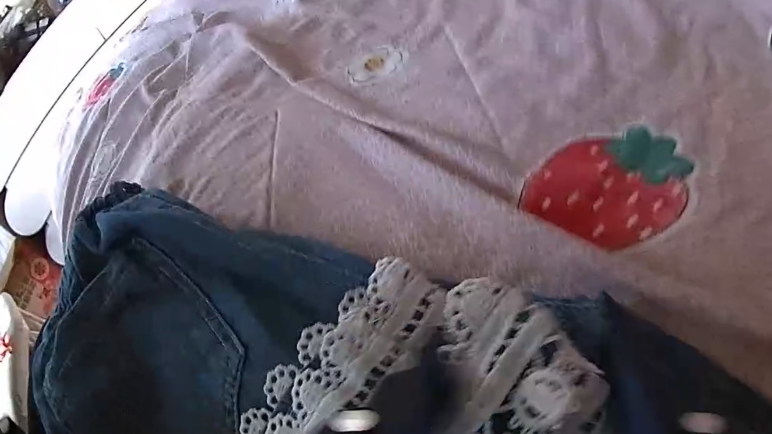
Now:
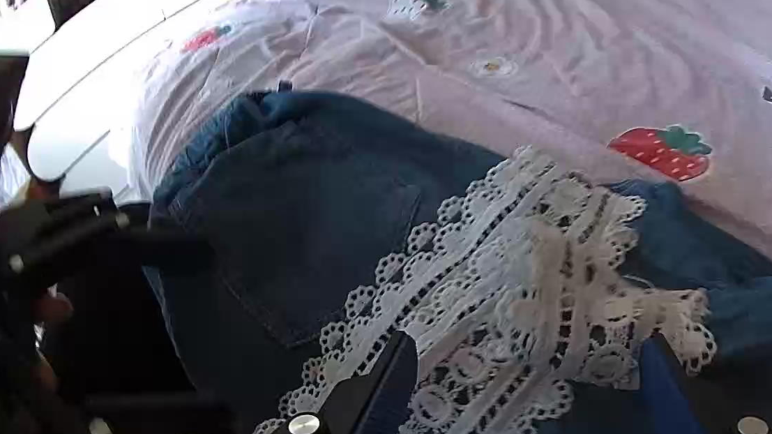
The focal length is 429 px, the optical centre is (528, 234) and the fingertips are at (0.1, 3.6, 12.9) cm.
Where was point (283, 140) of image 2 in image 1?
[114, 282]
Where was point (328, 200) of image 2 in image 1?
[164, 366]
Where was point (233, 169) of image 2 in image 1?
[77, 333]
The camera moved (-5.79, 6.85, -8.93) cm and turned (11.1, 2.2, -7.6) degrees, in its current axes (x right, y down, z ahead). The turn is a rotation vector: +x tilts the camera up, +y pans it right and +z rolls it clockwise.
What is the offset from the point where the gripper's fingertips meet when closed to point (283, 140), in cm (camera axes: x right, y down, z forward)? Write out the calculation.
In image 1: (114, 282)
Lens distortion: too large to triangulate
Estimated depth: about 19.7 cm
Right of the camera: about -13.0 cm
Down from the camera: about -5.0 cm
Offset = (right, down, depth) - fingertips = (-13.0, -5.0, 19.7) - (0.1, 3.6, 12.9) = (-13.1, -8.6, 6.8) cm
Would closing now pinch that exact spot? no
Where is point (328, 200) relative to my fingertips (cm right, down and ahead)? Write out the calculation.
In image 1: (164, 366)
Lens distortion: too large to triangulate
Estimated depth: about 19.0 cm
Right of the camera: about -9.6 cm
Down from the camera: about -1.6 cm
Offset = (right, down, depth) - fingertips = (-9.6, -1.6, 19.0) - (0.1, 3.6, 12.9) = (-9.7, -5.2, 6.1) cm
Would closing now pinch that exact spot? no
